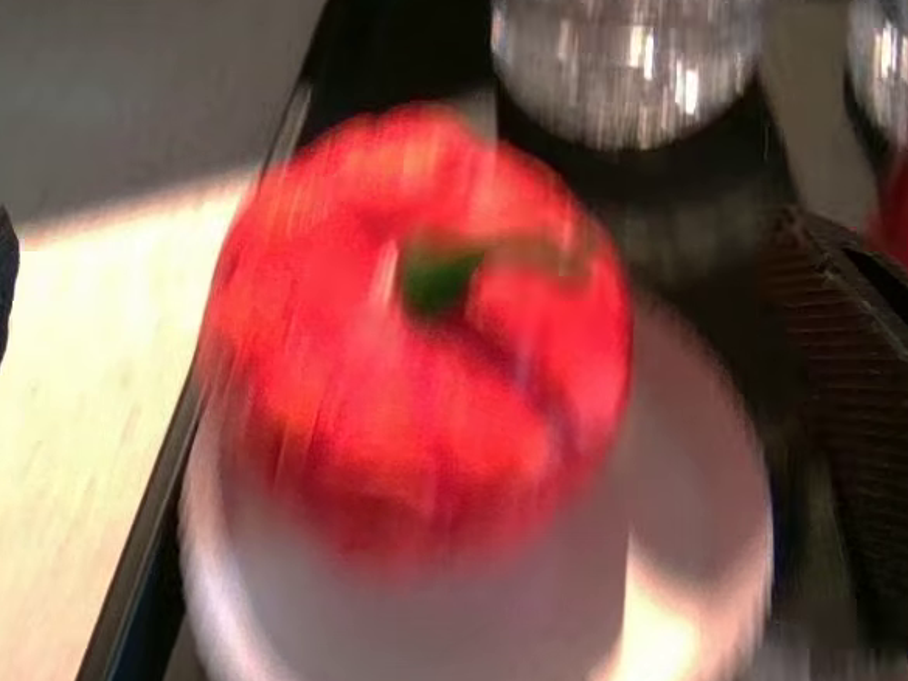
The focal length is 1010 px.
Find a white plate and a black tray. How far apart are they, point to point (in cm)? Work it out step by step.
White plate: at (514, 677), depth ≈ 17.8 cm
Black tray: at (693, 203), depth ≈ 23.8 cm
Gap across the image ≈ 10.4 cm
Depth gap = 23.8 − 17.8 = 6.0 cm
Distance = √(gap across the image² + depth gap²) = √(10.4² + 6.0²) = 12.0 cm
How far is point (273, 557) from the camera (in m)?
0.194
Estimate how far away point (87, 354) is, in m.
0.236
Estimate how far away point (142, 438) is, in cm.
22.2
